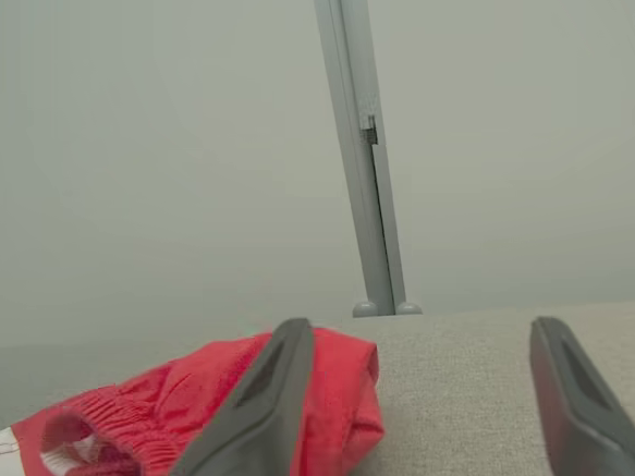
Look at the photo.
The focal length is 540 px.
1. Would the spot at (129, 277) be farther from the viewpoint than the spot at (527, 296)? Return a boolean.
True
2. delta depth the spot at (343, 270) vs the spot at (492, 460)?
53.1 cm.
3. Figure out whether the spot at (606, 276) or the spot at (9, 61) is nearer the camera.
The spot at (606, 276).
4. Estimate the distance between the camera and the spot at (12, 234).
89.8 cm.
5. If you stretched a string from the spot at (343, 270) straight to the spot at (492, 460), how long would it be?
53.7 cm.
